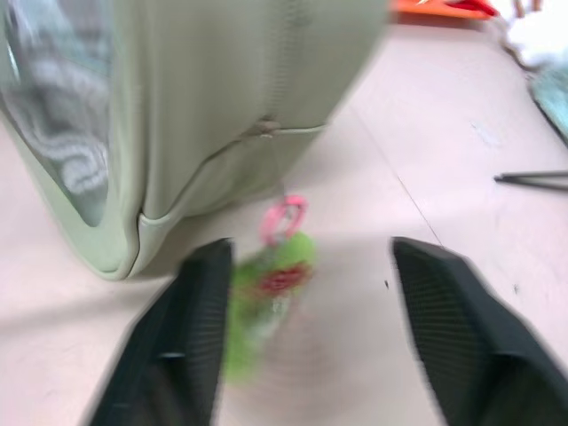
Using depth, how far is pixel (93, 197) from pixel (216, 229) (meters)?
0.065 meters.

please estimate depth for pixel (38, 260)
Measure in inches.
6.1 inches.

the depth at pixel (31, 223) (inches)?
6.4 inches.

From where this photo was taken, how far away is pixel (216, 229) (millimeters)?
194 millimeters.

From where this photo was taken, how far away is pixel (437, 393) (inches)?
3.0 inches.

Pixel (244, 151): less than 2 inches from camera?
No.

